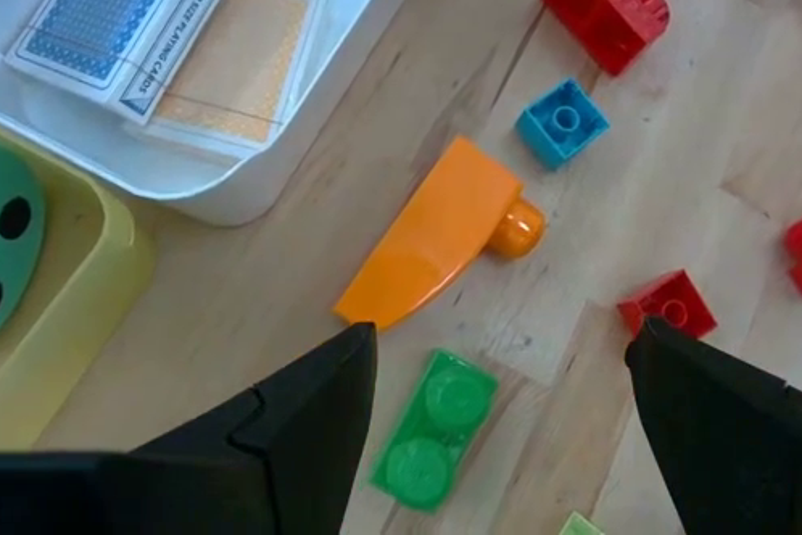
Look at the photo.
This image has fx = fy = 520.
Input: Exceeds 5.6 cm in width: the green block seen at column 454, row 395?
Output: no
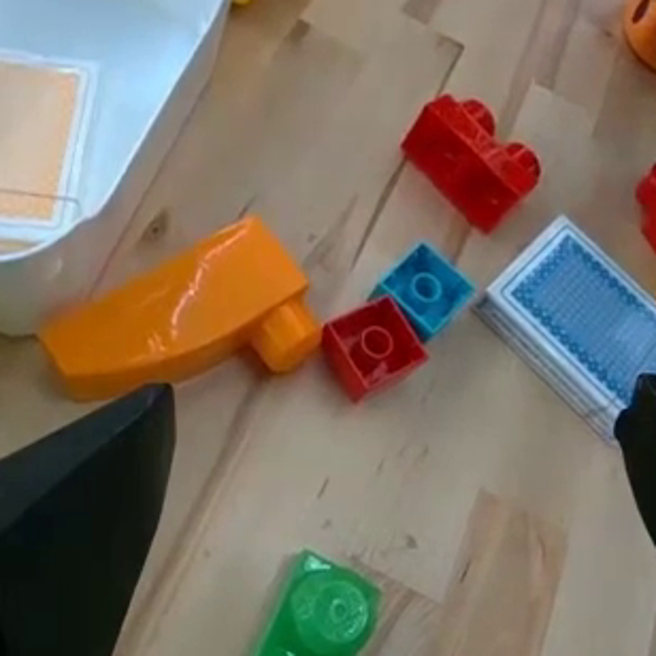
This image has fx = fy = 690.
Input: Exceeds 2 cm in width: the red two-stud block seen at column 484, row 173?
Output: yes
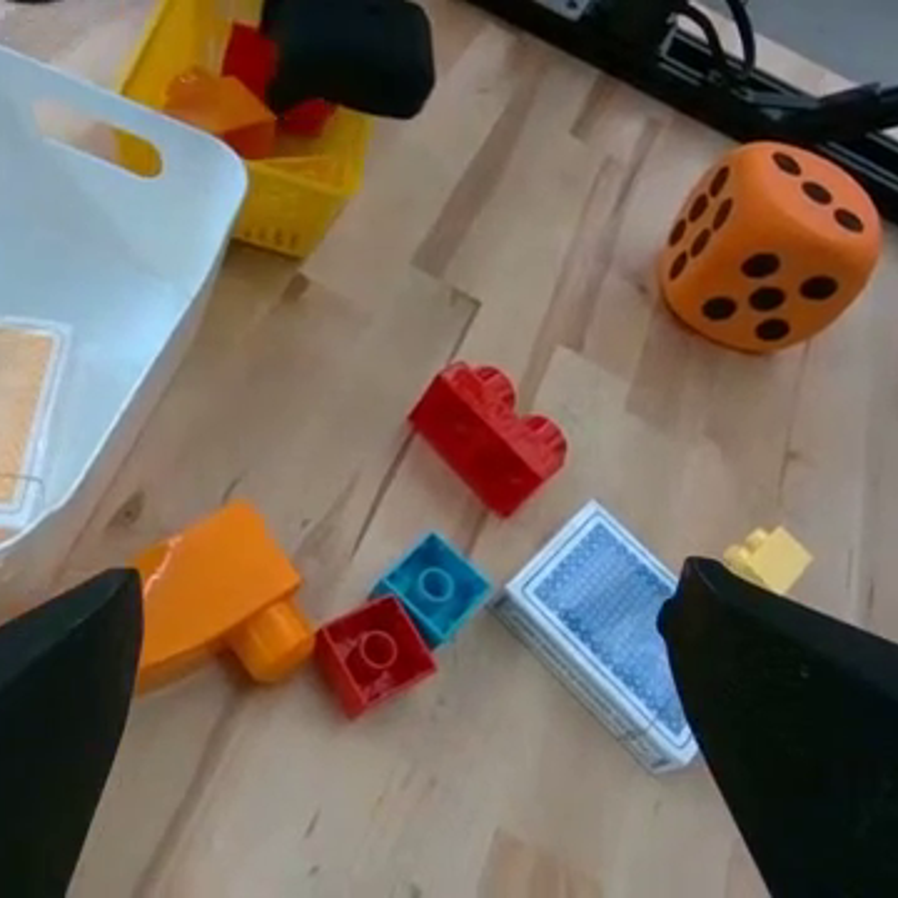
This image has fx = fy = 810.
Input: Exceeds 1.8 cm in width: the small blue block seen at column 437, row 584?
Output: yes
